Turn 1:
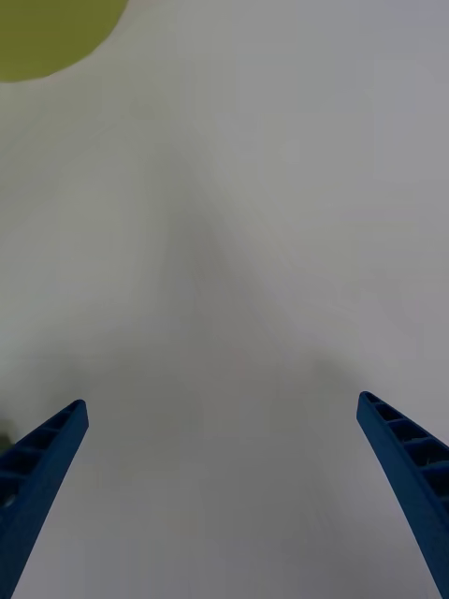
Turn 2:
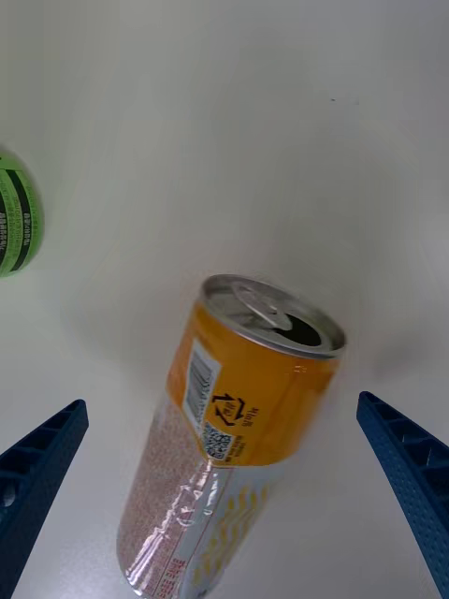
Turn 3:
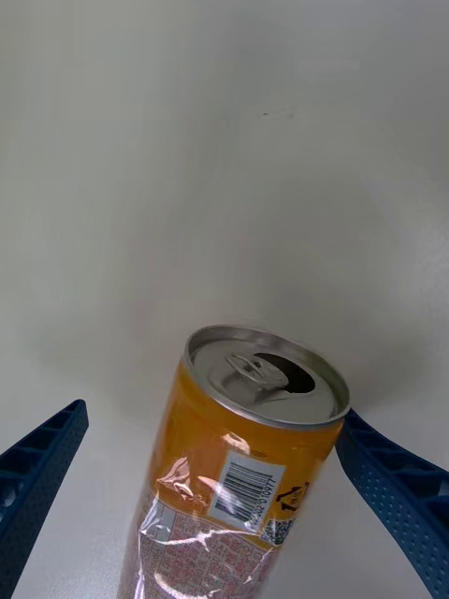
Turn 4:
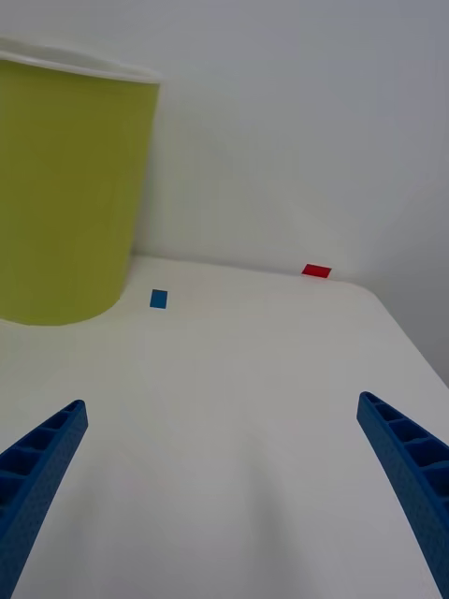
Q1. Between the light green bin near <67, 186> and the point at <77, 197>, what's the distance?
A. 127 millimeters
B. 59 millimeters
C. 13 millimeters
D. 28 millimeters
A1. C

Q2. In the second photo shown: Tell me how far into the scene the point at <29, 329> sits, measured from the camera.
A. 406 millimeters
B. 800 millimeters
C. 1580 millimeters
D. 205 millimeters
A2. D

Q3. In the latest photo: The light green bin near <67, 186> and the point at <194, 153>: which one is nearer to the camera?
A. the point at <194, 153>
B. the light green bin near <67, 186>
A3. B

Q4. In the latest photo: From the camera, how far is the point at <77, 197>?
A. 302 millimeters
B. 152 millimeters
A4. A

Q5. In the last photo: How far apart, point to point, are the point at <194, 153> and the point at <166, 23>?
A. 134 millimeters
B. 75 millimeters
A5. A

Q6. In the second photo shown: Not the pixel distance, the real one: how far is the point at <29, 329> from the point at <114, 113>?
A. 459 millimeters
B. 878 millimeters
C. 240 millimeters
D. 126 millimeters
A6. D

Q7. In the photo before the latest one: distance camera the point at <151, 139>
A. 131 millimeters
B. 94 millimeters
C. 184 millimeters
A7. A

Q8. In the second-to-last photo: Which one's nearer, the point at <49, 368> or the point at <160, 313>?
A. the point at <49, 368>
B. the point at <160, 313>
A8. B

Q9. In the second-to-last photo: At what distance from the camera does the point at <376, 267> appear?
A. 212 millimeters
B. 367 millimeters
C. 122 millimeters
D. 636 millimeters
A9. C

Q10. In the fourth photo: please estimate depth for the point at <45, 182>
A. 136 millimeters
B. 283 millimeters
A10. B

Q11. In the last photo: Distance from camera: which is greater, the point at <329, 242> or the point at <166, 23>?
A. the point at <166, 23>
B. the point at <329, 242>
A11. B

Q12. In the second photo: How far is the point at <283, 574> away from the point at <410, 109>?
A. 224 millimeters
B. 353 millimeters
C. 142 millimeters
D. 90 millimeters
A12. A

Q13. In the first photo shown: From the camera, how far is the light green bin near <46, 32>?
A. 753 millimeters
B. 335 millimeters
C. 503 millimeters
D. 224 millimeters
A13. D

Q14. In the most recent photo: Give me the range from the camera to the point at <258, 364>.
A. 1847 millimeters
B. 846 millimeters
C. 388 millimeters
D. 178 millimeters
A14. C

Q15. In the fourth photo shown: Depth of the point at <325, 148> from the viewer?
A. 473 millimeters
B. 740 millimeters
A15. A

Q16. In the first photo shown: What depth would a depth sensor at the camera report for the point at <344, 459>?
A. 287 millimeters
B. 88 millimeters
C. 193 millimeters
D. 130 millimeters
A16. C

